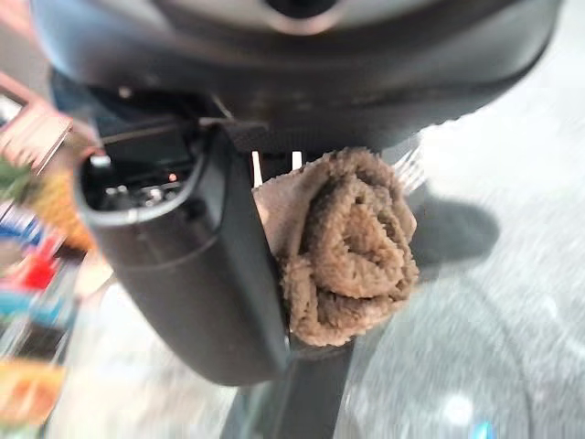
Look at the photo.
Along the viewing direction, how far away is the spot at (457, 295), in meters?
0.448

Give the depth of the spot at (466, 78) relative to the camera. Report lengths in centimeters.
5.2

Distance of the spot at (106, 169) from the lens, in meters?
0.062

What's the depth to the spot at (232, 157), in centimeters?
6.7

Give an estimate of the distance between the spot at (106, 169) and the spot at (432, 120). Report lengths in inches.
2.9

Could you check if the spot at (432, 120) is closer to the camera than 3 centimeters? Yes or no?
no

